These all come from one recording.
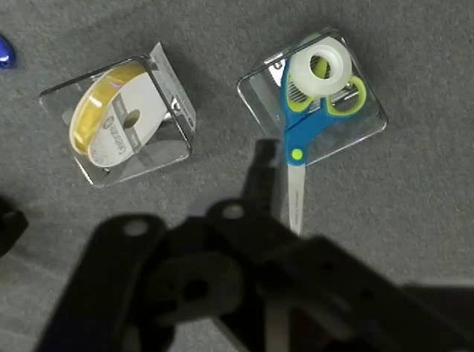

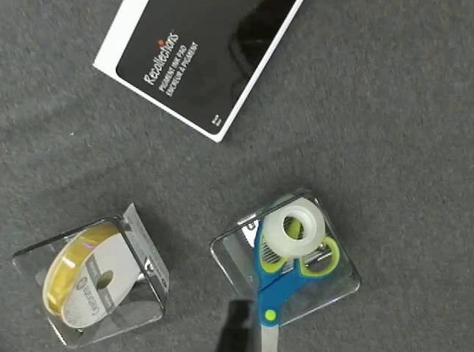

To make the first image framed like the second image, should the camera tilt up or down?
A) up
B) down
A)
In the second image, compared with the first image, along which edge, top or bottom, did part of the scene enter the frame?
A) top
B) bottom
A)
